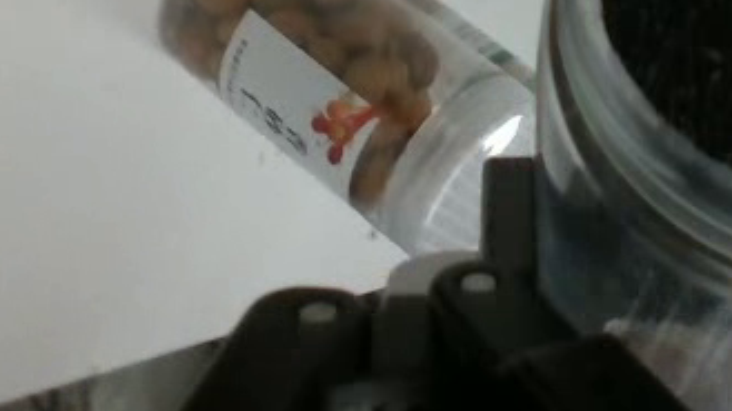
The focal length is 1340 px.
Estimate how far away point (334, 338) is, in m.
0.136
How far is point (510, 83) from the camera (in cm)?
42.0
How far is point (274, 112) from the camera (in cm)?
42.5
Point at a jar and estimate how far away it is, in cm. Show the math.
Location: (359, 85)
Edge pixels: (289, 153), (410, 5)
Size in the image = sqrt((410 - 289)^2 + (153 - 5)^2) = 191 px
Actual size ≈ 6.1 cm
Depth = focal length * actual size / size in the image = 1340 * 6.1 / 191 = 42.8 cm
